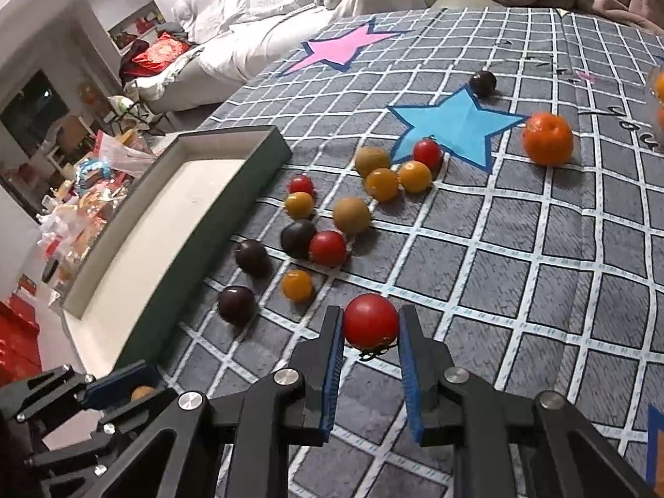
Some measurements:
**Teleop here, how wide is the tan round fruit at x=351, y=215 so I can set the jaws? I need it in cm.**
The tan round fruit at x=351, y=215: about 2.4cm.

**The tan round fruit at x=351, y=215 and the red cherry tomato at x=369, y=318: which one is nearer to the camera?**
The red cherry tomato is nearer.

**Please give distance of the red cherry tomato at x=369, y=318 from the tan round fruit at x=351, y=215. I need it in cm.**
Roughly 9.7cm.

